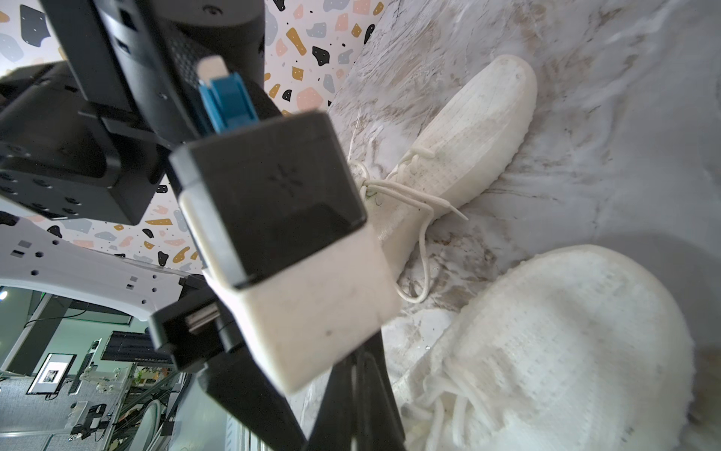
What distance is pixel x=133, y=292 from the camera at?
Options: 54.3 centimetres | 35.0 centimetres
35.0 centimetres
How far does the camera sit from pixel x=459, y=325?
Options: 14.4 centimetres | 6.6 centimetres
14.4 centimetres
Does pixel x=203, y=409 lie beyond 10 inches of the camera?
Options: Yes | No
Yes
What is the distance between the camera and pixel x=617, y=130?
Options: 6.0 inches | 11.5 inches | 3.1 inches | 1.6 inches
6.0 inches
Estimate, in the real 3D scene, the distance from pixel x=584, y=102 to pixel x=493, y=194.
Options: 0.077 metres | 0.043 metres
0.077 metres
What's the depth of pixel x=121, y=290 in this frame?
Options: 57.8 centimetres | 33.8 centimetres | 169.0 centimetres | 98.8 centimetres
33.8 centimetres
